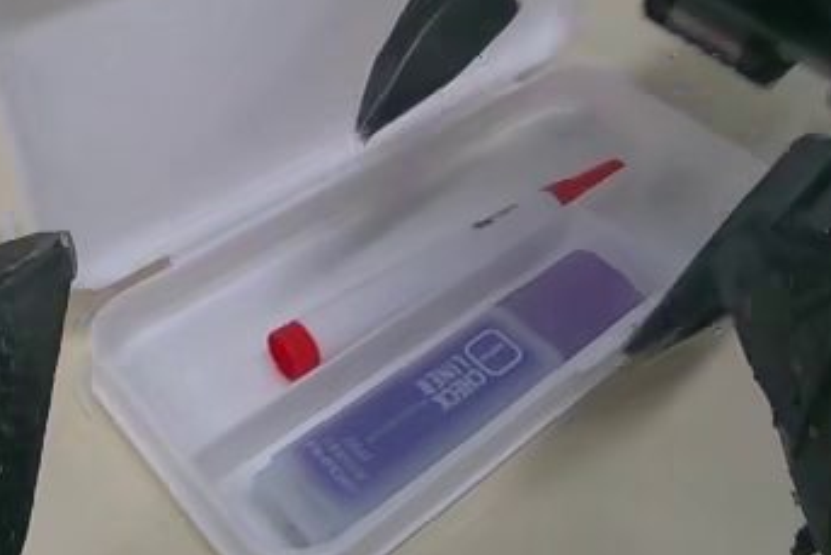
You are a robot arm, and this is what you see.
What's the camera's distance to the red marker? Answer in a sentence.
Answer:
I'd estimate 25.8 cm.
Give your best guess for how wide the purple highlighter is. Tell me briefly.
Answer:
Best guess: 2.2 cm.
how far away is the purple highlighter from the camera in this shot
Tell me briefly.
Answer:
Roughly 22.6 cm.
